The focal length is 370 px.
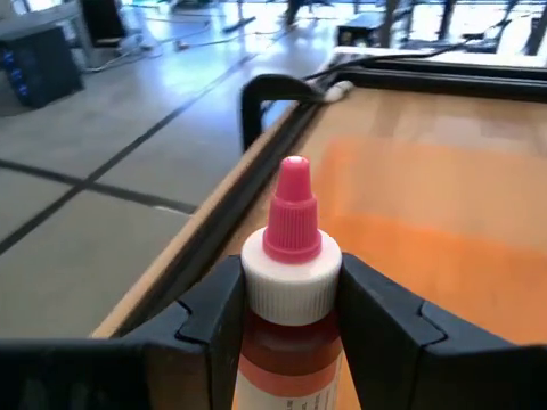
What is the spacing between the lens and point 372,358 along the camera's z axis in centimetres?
7.7

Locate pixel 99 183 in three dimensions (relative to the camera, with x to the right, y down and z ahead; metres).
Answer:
(-0.885, -0.107, 1.839)

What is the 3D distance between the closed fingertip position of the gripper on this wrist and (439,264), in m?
0.187

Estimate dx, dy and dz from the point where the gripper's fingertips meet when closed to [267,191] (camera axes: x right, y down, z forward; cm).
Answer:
(-1.2, -3.2, 22.1)

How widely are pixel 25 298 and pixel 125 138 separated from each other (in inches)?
47.56

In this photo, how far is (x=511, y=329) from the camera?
21.9cm

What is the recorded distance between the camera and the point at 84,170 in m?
1.952

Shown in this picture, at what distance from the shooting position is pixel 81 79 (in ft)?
9.501

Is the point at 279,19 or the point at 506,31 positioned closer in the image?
the point at 506,31

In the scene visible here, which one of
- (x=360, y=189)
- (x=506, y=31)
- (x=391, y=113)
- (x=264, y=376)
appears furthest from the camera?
(x=506, y=31)

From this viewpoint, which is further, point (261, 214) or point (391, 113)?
point (391, 113)

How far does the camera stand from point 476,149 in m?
0.377

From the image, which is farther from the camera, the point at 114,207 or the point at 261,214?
the point at 114,207

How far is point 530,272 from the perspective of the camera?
25.2 cm

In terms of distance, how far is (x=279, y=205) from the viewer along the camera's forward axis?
0.090 meters

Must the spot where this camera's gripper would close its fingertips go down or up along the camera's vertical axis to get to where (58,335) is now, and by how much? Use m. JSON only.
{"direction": "down", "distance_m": 0.405}

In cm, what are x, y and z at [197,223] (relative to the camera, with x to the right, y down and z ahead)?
(-5.8, 1.4, 28.0)

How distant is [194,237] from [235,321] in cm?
19.2

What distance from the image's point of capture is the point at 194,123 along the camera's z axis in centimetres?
236.6

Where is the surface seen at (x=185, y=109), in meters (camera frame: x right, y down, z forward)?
(-0.611, -0.655, 2.524)

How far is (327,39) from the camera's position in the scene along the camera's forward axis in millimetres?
3751

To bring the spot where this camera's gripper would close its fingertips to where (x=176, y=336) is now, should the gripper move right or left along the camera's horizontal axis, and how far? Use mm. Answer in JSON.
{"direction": "left", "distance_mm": 22}

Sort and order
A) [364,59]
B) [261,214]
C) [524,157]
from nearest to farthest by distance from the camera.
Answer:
[261,214], [524,157], [364,59]

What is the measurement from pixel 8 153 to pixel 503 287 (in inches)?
102.11

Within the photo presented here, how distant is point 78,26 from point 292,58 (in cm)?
183.6

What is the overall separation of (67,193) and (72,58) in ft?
5.012

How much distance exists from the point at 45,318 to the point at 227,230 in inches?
48.95
